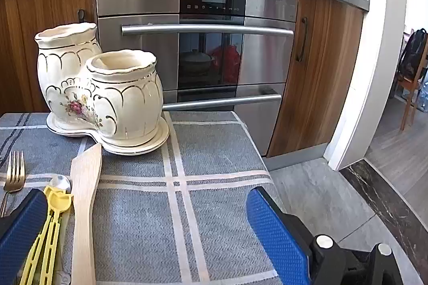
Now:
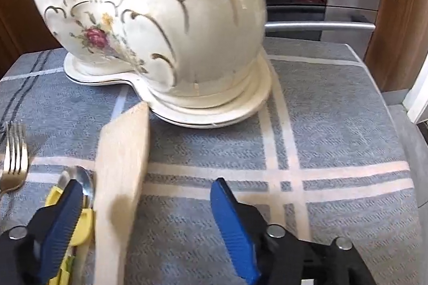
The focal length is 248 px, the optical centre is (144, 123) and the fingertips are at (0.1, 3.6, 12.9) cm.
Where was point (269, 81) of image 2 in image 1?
[167, 133]
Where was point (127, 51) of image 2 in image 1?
[93, 114]
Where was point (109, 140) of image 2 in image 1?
[78, 164]
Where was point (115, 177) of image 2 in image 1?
[83, 181]
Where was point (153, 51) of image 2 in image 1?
[107, 114]
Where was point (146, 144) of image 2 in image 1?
[99, 165]
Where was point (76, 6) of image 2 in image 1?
[67, 88]
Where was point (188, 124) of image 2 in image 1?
[121, 153]
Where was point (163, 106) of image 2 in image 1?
[108, 145]
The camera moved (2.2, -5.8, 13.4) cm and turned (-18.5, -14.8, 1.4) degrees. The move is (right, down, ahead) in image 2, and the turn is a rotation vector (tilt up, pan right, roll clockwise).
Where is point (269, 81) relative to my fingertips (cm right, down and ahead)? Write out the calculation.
Same point in image 1: (167, 133)
Lens distortion: too large to triangulate
Estimated depth ≈ 15.3 cm
Right of the camera ≈ 8.6 cm
Down from the camera ≈ -2.9 cm
From the fingertips = (right, down, depth) − fingertips = (8.6, -2.9, 15.3) − (0.1, 3.6, 12.9) = (8.5, -6.5, 2.4) cm
Between the fingers? no
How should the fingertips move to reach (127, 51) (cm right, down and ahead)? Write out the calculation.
Same point in image 1: (93, 114)
Lens distortion: small
With the camera's turn undone = (93, 114) rotated by (18.5, 14.8, -1.4) degrees = (156, 31)
Parallax in x = 156 − 127 = 29 px
Pixels from centre = 156 − 144 = 12 px
Depth = (focal length × move right − pixels from centre × move ahead) ÷ parallax = (248 × 2.2 − 12 × 13.4) ÷ 29 = (545.6 − 160.8) ÷ 29 = 384.8 ÷ 29 = 13.3 cm
Right of the camera = (x − centre x) × depth ÷ focal length = (127 − 144) × 13.3 ÷ 248 = -0.9 cm
Down from the camera = (y − centre y) × depth ÷ focal length = (51 − 123) × 13.3 ÷ 248 = -3.9 cm
From the fingertips = (right, down, depth) − fingertips = (-0.9, -3.9, 13.3) − (0.1, 3.6, 12.9) = (-1.0, -7.5, 0.4) cm
Between the fingers? no
